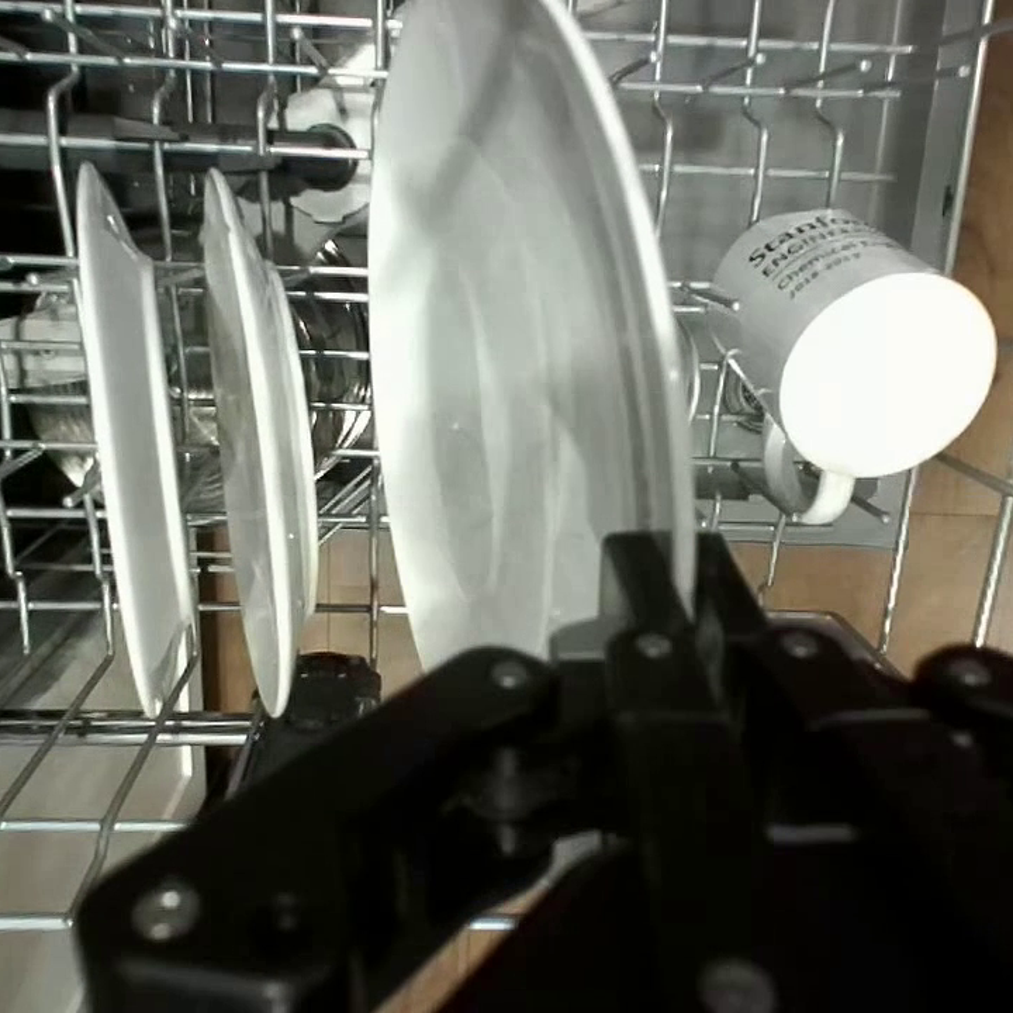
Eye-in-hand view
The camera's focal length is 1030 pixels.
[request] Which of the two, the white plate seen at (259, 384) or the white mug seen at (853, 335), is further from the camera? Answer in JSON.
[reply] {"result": "white mug"}
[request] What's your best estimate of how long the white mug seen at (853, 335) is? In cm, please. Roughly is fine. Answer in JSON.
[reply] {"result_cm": 12}
